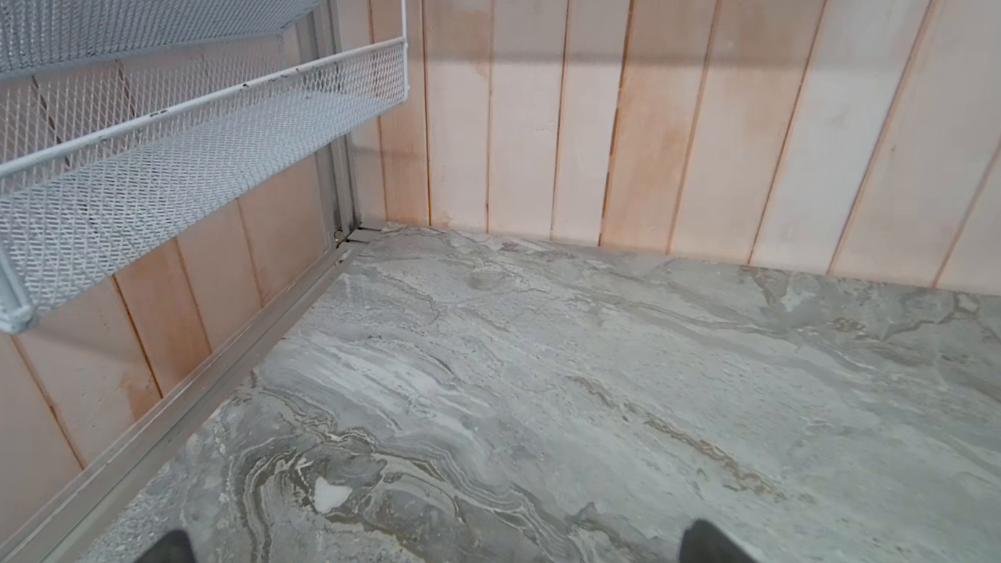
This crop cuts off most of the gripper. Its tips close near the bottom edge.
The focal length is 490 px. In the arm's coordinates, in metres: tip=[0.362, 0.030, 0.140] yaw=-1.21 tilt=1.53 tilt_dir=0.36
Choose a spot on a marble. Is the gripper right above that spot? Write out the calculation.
Marble: pixel (444, 489)
Going straight down, the gripper lands: below the picture
Gap right in the picture: about -0.002 m
Gap up in the picture: about 0.115 m
Picture right, in the arm's axes = (cos(yaw), sin(yaw)) = (cos(-1.21), sin(-1.21)) = (0.353, -0.936)
Picture up, in the arm's axes = (-sin(yaw), cos(yaw)) = (0.936, 0.353)
Move = gap right * picture right + gap up * picture up = -0.002 * (0.353, -0.936) + 0.115 * (0.936, 0.353) = (0.107, 0.042) m
Goal = tip + move = (0.362, 0.030) + (0.107, 0.042) = (0.469, 0.072) m
Distance to move = sqrt(0.107^2 + 0.042^2) = 0.115 m
Lined up (within 0.02 m)? 0.115 >= 0.02, so no
